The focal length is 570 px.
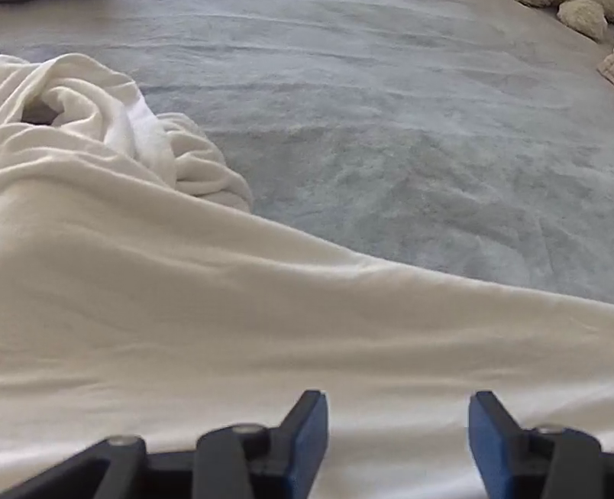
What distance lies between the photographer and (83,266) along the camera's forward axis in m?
0.178

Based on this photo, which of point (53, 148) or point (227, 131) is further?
point (227, 131)

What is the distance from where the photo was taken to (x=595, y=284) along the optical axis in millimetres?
273

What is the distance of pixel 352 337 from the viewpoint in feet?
0.675

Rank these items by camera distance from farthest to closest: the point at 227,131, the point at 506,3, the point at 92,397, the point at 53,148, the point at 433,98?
1. the point at 506,3
2. the point at 433,98
3. the point at 227,131
4. the point at 53,148
5. the point at 92,397

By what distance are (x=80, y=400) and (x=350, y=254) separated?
0.114 metres

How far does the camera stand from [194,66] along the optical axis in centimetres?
35.5

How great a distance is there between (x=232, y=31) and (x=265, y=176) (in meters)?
0.186

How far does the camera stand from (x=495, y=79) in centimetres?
47.1

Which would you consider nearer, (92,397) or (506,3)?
(92,397)

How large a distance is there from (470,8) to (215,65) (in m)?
0.402

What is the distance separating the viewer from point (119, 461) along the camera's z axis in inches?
3.39

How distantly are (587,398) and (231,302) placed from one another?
0.143m

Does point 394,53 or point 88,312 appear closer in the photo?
point 88,312

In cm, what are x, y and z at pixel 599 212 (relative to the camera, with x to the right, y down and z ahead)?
(18.4, -2.5, 32.9)

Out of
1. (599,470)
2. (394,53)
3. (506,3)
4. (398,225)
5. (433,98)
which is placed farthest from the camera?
(506,3)

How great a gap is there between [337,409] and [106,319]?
82mm

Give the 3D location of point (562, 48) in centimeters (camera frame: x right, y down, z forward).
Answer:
(29.8, -24.6, 60.8)

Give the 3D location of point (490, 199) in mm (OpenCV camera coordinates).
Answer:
(103, -29, 312)

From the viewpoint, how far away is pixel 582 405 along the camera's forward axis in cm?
20.0

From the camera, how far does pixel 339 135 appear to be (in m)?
0.321

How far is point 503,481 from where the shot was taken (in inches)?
3.64

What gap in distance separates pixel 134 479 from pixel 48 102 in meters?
0.192
